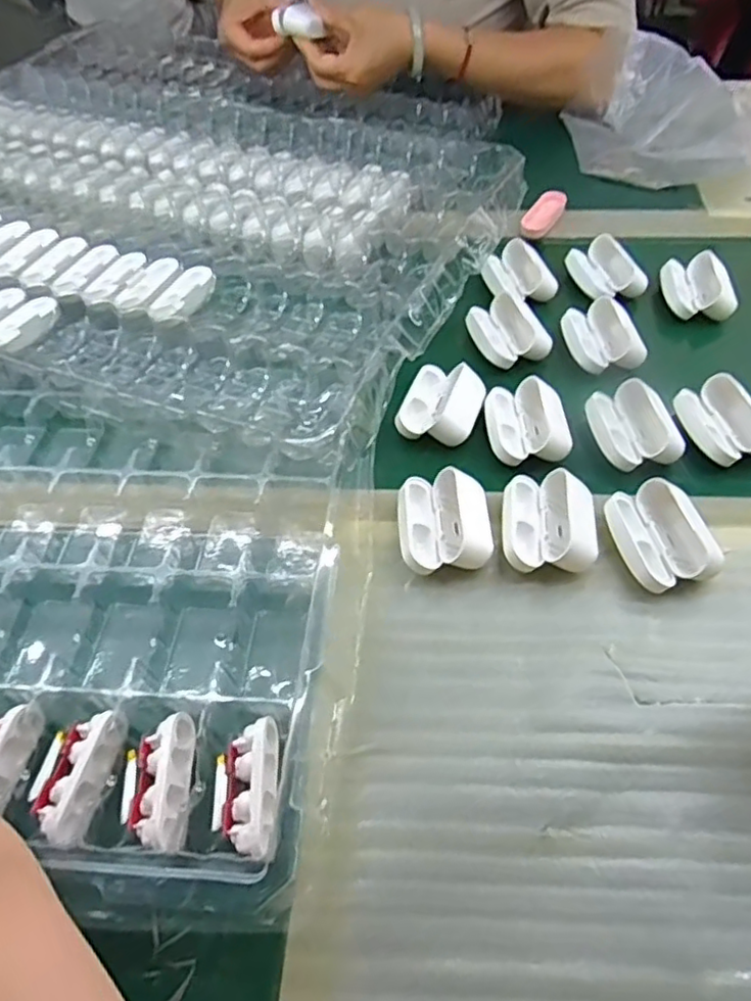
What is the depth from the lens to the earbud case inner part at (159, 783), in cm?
30.4
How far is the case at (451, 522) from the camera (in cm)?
38.7
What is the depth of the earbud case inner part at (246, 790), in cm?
30.3
